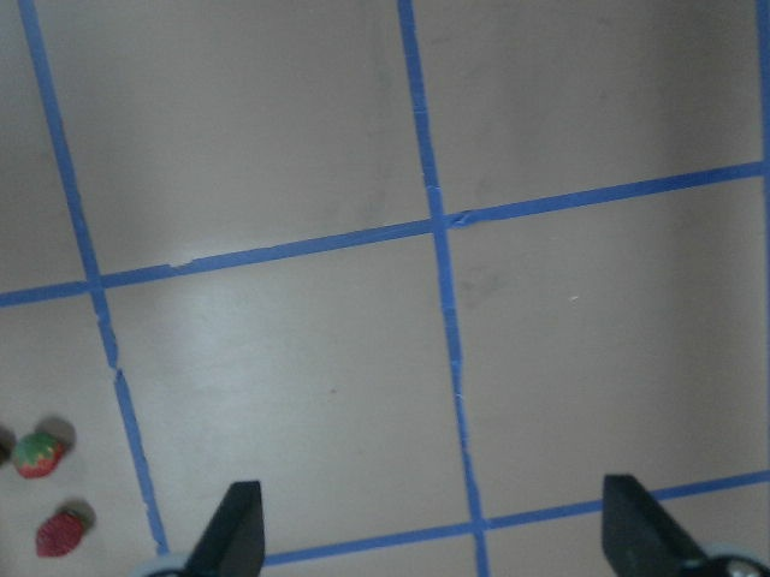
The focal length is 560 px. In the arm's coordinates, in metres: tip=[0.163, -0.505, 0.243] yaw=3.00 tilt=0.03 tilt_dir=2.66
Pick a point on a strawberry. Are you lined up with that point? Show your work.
Strawberry: at (36, 456)
Where the gripper would land: (396, 330)
Offset right in the image ≈ -0.256 m
Offset up in the image ≈ -0.080 m
Image right, in the arm's axes = (cos(yaw), sin(yaw)) = (cos(3.00), sin(3.00)) = (-0.990, 0.141)
Image up, in the arm's axes = (-sin(yaw), cos(yaw)) = (-0.141, -0.990)
Move = offset right × image right + offset up × image up = -0.256 × (-0.990, 0.141) + (-0.080) × (-0.141, -0.990) = (0.265, 0.043) m
Goal = tip + move = (0.163, -0.505) + (0.265, 0.043) = (0.428, -0.462) m
Distance to move = √(0.265² + 0.043²) = 0.268 m
Lined up (within 0.02 m)? 0.268 ≥ 0.02, so no
